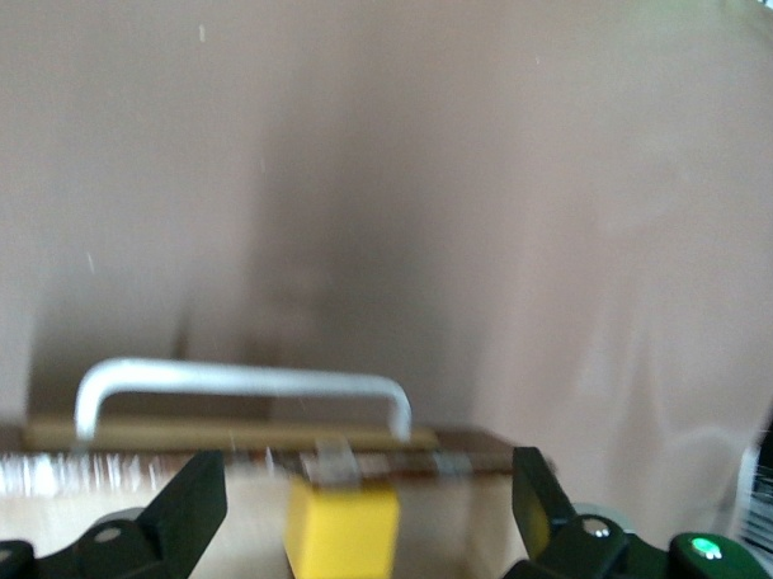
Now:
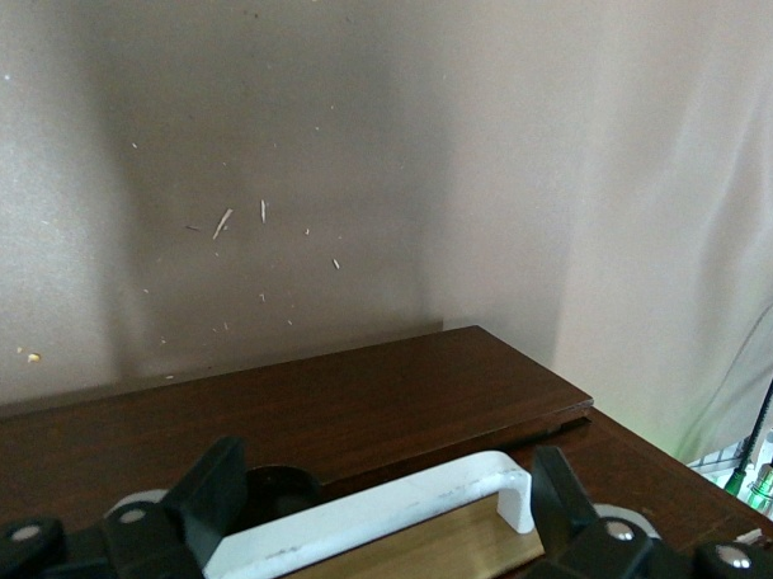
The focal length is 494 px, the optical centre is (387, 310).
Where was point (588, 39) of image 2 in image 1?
[502, 309]
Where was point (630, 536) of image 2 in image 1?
on the gripper
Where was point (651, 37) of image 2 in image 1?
[549, 311]
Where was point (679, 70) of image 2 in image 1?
[573, 333]
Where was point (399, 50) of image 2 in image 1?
[376, 305]
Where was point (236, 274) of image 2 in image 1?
[251, 423]
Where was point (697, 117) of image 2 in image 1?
[591, 364]
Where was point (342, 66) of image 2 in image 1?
[340, 311]
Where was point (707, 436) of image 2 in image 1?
out of view
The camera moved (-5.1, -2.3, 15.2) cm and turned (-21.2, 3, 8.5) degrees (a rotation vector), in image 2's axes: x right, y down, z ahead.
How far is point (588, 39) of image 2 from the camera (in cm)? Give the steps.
In image 1: (502, 309)
Lens distortion: small
With the camera's turn undone = (502, 309) rotated by (21.2, -3, -8.5) degrees = (467, 102)
Shift in x = 467 - 588 = -121 px
Pixels from centre = 467 - 387 = 80 px
Depth = (focal length × move right - pixels from centre × move ahead) / shift = (494 × (-5.1) - 80 × 15.2) / (-121) = (-2519.4 - 1216) / (-121) = -3735.4 / (-121) = 30.9 cm
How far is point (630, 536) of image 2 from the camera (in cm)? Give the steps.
In image 1: it moves with the camera, so can't triangulate
Depth by eye ≈ 10.2 cm
